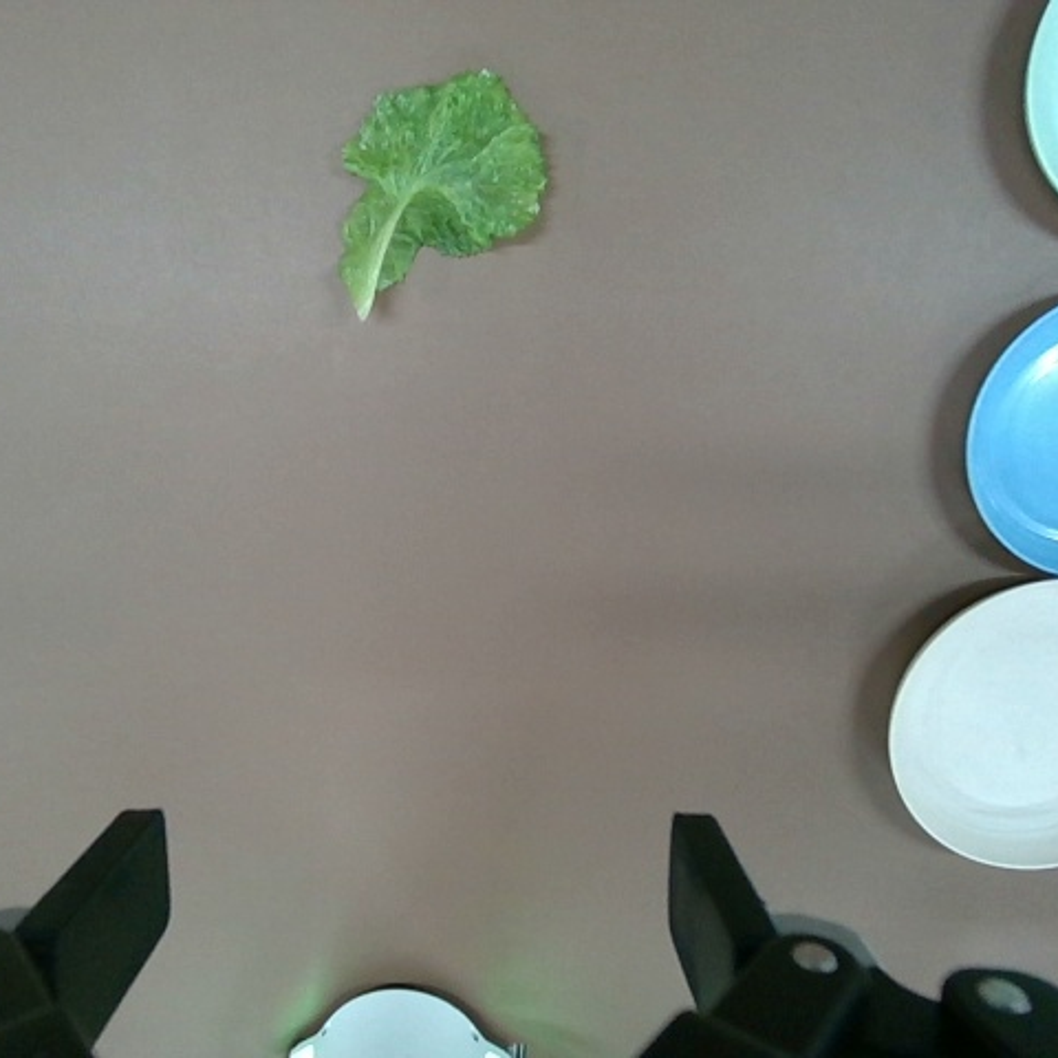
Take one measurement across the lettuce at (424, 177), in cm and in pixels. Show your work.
Actual size ≈ 13.6 cm
Edges: (345, 222), (527, 121)
Size in the image = √((527 - 345)² + (222 - 121)²) = 208 px
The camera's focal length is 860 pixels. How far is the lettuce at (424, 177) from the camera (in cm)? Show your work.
Depth = focal length × actual size / size in the image = 860 × 13.6 / 208 = 56.2 cm
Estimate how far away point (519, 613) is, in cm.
63.6
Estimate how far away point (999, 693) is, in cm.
63.2
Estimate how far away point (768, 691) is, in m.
0.644
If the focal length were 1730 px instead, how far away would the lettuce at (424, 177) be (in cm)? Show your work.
Depth = focal length × actual size / size in the image = 1730 × 13.6 / 208 = 113.1 cm
